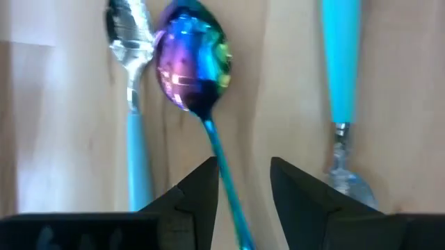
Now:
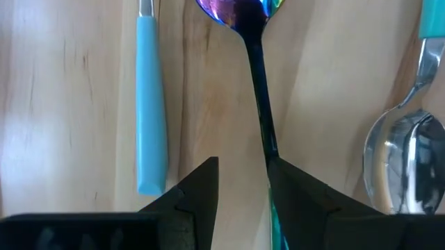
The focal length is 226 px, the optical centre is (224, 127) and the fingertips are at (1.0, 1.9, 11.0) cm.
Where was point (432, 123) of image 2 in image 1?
[358, 181]
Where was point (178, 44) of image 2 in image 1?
[159, 130]
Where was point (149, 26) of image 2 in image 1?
[137, 120]
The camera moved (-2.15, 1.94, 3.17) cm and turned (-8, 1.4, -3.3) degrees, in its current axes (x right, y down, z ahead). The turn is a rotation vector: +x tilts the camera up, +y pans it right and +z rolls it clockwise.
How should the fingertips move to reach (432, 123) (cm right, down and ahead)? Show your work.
Same point in image 1: (358, 181)
Lens distortion: small
With the camera's turn undone = (358, 181) rotated by (8, -1.4, 3.3) degrees = (345, 155)
Parallax in x = 345 - 432 = -87 px
Pixels from centre = 345 - 224 = 121 px
Depth = (focal length × move right - pixels from centre × move ahead) / parallax = (226 × (-2.15) - 121 × 3.17) / (-87) = (-485.9 - 383.57) / (-87) = -869.47 / (-87) = 10.0 cm
Right of the camera = (x - centre x) × depth / focal length = (432 - 224) × 10.0 / 226 = 9.2 cm
Down from the camera = (y - centre y) × depth / focal length = (123 - 127) × 10.0 / 226 = -0.2 cm
From the fingertips = (right, down, depth) - fingertips = (9.2, -0.2, 10.0) - (1.0, 1.9, 11.0) = (8.2, -2.1, -1.0) cm
Between the fingers? no
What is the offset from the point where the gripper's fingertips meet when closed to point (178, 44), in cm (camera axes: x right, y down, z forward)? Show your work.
Same point in image 1: (159, 130)
Lens distortion: small
With the camera's turn undone = (159, 130) rotated by (8, -1.4, 3.3) degrees = (153, 94)
Parallax in y = 94 - 44 = 50 px
Pixels from centre = 94 - 127 = -33 px
Depth = (focal length × move down - pixels from centre × move ahead) / parallax = (226 × 1.94 - (-33) × 3.17) / 50 = (438.44 - (-104.61)) / 50 = 543.05 / 50 = 10.9 cm
Right of the camera = (x - centre x) × depth / focal length = (178 - 224) × 10.9 / 226 = -2.2 cm
Down from the camera = (y - centre y) × depth / focal length = (44 - 127) × 10.9 / 226 = -4.0 cm
From the fingertips = (right, down, depth) - fingertips = (-2.2, -4.0, 10.9) - (1.0, 1.9, 11.0) = (-3.2, -5.9, -0.1) cm
Between the fingers? no
